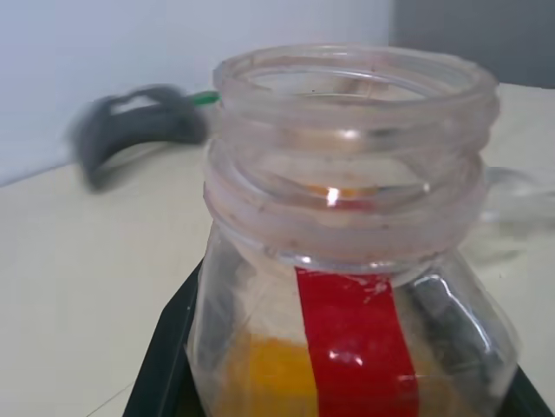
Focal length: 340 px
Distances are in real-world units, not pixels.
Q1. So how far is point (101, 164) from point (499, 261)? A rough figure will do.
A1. Approx. 42 cm

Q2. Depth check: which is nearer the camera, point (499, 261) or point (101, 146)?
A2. Point (499, 261)

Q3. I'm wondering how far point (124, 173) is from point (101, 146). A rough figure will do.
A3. Approx. 4 cm

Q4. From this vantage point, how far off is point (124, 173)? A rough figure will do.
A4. Approx. 40 cm

